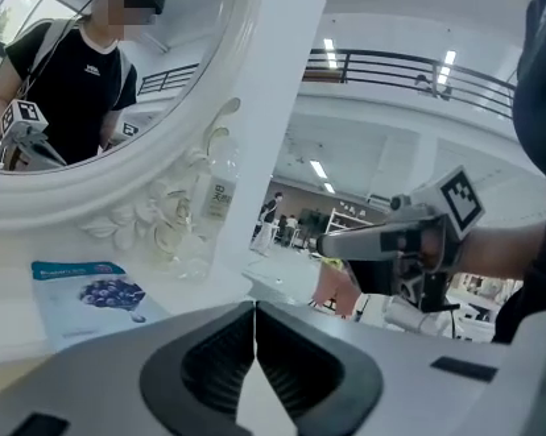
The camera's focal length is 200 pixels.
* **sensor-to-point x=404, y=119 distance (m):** 2.00
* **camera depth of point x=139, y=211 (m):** 0.25
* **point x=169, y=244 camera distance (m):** 0.29
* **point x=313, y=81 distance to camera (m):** 2.57
